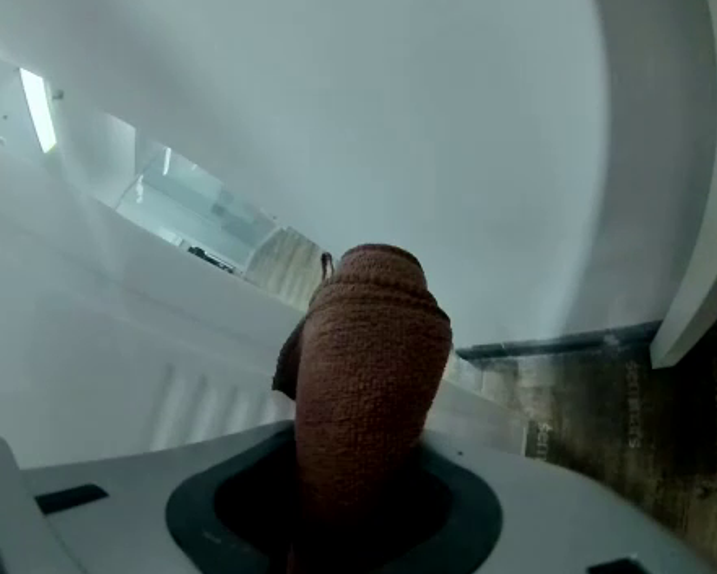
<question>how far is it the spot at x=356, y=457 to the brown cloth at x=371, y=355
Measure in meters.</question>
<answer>0.032 meters.</answer>
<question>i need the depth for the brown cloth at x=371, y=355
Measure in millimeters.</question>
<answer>73 millimeters.</answer>
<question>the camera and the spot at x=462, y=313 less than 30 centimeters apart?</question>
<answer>No.</answer>
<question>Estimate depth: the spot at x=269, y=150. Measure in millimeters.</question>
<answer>227 millimeters.</answer>
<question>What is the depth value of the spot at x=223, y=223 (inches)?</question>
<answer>139.9 inches.</answer>
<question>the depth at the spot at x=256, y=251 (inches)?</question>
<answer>155.8 inches.</answer>
